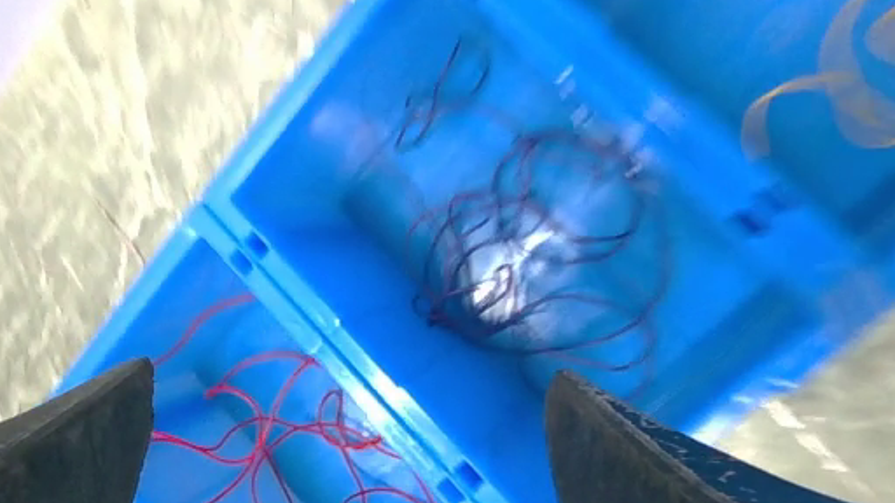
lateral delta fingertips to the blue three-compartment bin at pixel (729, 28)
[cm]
Right by 17.2 cm
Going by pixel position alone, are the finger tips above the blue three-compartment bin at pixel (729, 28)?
No
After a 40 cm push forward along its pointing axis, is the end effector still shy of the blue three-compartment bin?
No
